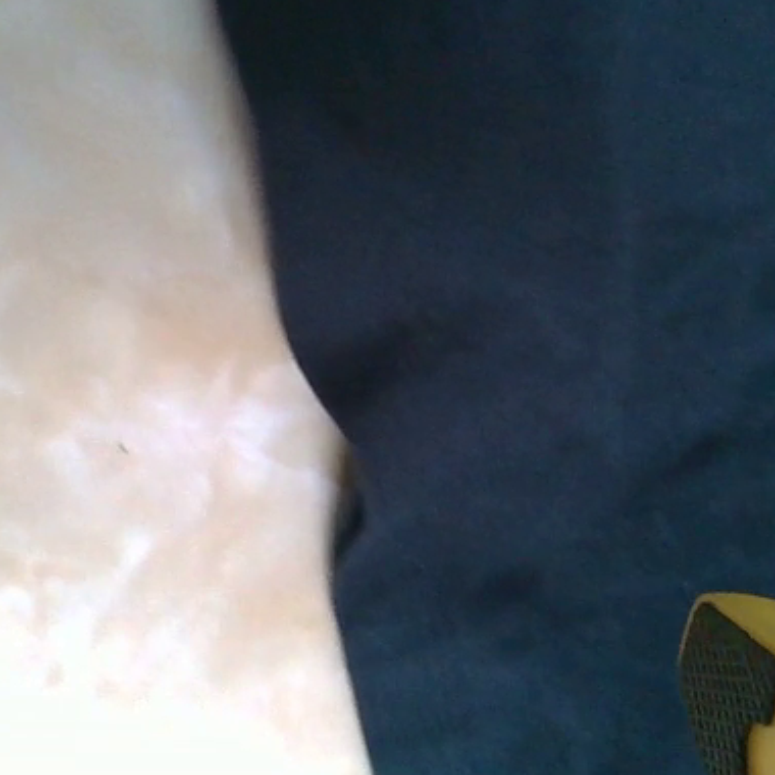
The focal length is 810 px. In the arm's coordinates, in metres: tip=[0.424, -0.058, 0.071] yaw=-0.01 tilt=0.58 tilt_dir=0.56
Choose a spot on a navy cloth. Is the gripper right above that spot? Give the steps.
Navy cloth: pixel (604, 102)
Going straight down, the gripper lands at: (146, 488)
Offset right in the picture ≈ 0.100 m
Offset up in the picture ≈ 0.071 m
Picture right, in the arm's axes = (cos(yaw), sin(yaw)) = (cos(-0.01), sin(-0.01)) = (1.000, -0.010)
Picture up, in the arm's axes = (-sin(yaw), cos(yaw)) = (0.010, 1.000)
Move = offset right · picture right + offset up · picture up = 0.100 · (1.000, -0.010) + 0.071 · (0.010, 1.000) = (0.101, 0.070) m
Goal = tip + move = (0.424, -0.058) + (0.101, 0.070) = (0.525, 0.012) m
Distance to move = √(0.101² + 0.070²) = 0.123 m
Lined up (within 0.02 m)? 0.123 ≥ 0.02, so no
